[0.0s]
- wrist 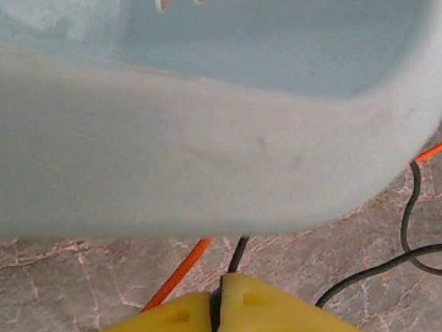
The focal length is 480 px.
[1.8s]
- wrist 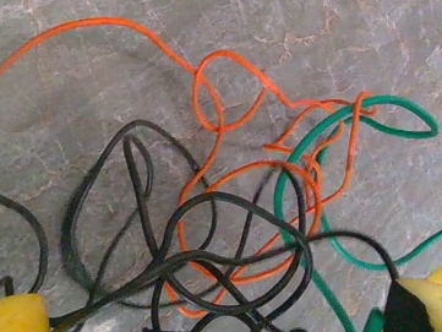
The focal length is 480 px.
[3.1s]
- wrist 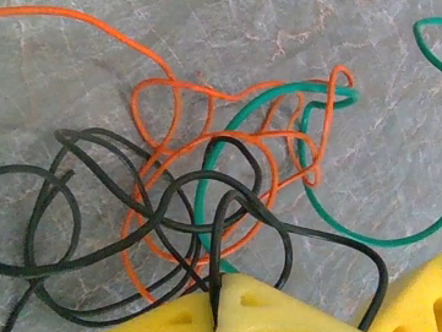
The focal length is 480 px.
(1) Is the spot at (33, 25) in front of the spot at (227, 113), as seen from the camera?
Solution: yep
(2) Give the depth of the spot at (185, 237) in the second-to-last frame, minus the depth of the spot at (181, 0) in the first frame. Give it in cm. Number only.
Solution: 9.1
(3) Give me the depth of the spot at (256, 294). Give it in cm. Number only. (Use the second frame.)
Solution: 20.3
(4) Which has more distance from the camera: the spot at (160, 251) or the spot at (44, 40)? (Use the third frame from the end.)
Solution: spot at (160, 251)
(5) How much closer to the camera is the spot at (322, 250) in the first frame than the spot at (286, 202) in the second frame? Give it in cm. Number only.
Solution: 5.8
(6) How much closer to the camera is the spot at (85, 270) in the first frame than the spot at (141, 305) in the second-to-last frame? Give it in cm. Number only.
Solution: 4.7
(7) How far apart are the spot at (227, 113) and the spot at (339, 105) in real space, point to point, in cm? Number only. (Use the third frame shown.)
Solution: 7.0
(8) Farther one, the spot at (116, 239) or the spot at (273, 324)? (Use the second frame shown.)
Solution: spot at (273, 324)
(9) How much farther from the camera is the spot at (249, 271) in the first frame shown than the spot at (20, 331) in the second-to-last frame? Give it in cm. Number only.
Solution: 5.7
